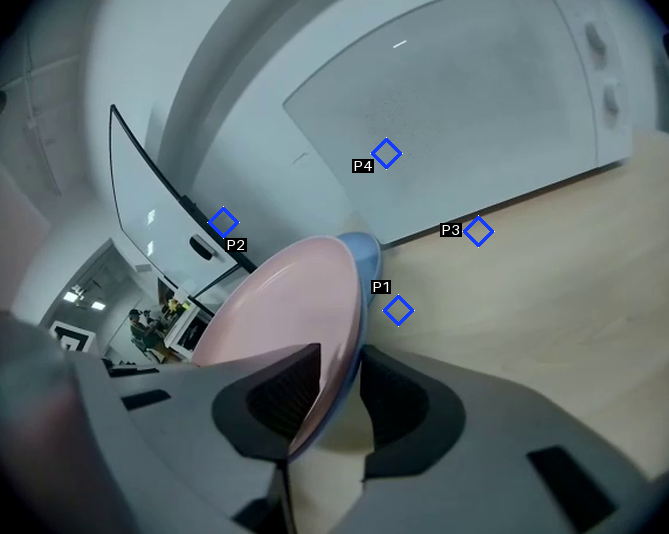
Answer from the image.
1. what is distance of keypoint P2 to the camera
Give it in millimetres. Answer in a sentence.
It's about 963 millimeters away.
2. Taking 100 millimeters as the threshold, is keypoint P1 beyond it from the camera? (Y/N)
Y.
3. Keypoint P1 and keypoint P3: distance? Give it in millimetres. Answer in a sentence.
It comes to 147 millimeters.
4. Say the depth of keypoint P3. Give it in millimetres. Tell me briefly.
Roughly 184 millimeters.
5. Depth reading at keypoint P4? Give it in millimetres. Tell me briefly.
Close to 174 millimeters.
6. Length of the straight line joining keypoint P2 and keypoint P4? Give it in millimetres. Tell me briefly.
Close to 1083 millimeters.
